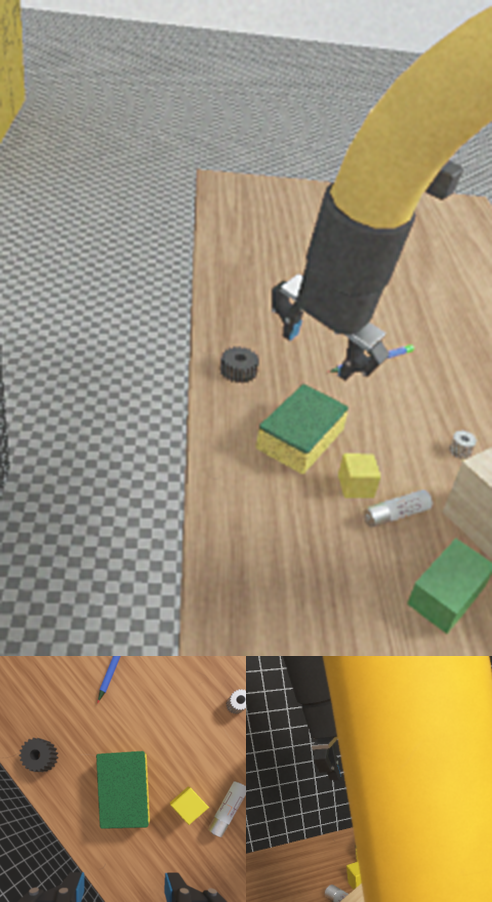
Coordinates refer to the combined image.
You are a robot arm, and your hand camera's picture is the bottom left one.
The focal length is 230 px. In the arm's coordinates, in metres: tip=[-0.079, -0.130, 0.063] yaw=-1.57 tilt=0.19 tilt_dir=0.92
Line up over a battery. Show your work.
Battery: pixel (228, 809)
Where the gripper would land: (144, 829)
Error right in the picture ≈ 0.097 m
Error up in the picture ≈ 0.032 m
Picture right, in the arm's axes = (cos(yaw), sin(yaw)) = (cos(-1.57), sin(-1.57)) = (0.001, -1.000)
Picture up, in the arm's axes = (-sin(yaw), cos(yaw)) = (1.000, 0.001)
Move = error right · picture right + error up · picture up = 0.097 · (0.001, -1.000) + 0.032 · (1.000, 0.001) = (0.032, -0.097) m
New position = tip + move = (-0.079, -0.130) + (0.032, -0.097) = (-0.047, -0.227) m
Length of the move = √(0.032² + (-0.097)²) = 0.102 m
Lined up before the move (within 0.02 m)? 0.102 ≥ 0.02, so no
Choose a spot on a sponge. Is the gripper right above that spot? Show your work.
Sponge: pixel (123, 790)
Where the gripper would land: (144, 829)
Error right in the picture ≈ -0.021 m
Error up in the picture ≈ 0.051 m
Picture right, in the arm's axes = (cos(yaw), sin(yaw)) = (cos(-1.57), sin(-1.57)) = (0.001, -1.000)
Picture up, in the arm's axes = (-sin(yaw), cos(yaw)) = (1.000, 0.001)
Move = error right · picture right + error up · picture up = -0.021 · (0.001, -1.000) + 0.051 · (1.000, 0.001) = (0.051, 0.021) m
New position = tip + move = (-0.079, -0.130) + (0.051, 0.021) = (-0.028, -0.109) m
Length of the move = √(0.051² + 0.021²) = 0.055 m
Lined up (within 0.02 m)? 0.055 ≥ 0.02, so no
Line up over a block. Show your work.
Block: pixel (189, 805)
Where the gripper would land: (144, 829)
Error right in the picture ≈ 0.052 m
Error up in the picture ≈ 0.036 m
Picture right, in the arm's axes = (cos(yaw), sin(yaw)) = (cos(-1.57), sin(-1.57)) = (0.001, -1.000)
Picture up, in the arm's axes = (-sin(yaw), cos(yaw)) = (1.000, 0.001)
Move = error right · picture right + error up · picture up = 0.052 · (0.001, -1.000) + 0.036 · (1.000, 0.001) = (0.036, -0.052) m
New position = tip + move = (-0.079, -0.130) + (0.036, -0.052) = (-0.043, -0.182) m
Length of the move = √(0.036² + (-0.052)²) = 0.063 m
Lined up before the move (within 0.02 m)? 0.063 ≥ 0.02, so no
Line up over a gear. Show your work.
Gear: pixel (33, 753)
Where the gripper would land: (144, 829)
Error right in the picture ≈ -0.142 m
Error up in the picture ≈ 0.092 m
Picture right, in the arm's axes = (cos(yaw), sin(yaw)) = (cos(-1.57), sin(-1.57)) = (0.001, -1.000)
Picture up, in the arm's axes = (-sin(yaw), cos(yaw)) = (1.000, 0.001)
Move = error right · picture right + error up · picture up = -0.142 · (0.001, -1.000) + 0.092 · (1.000, 0.001) = (0.092, 0.142) m
New position = tip + move = (-0.079, -0.130) + (0.092, 0.142) = (0.013, 0.012) m
Length of the move = √(0.092² + 0.142²) = 0.169 m
Lined up before the move (within 0.02 m)? 0.169 ≥ 0.02, so no
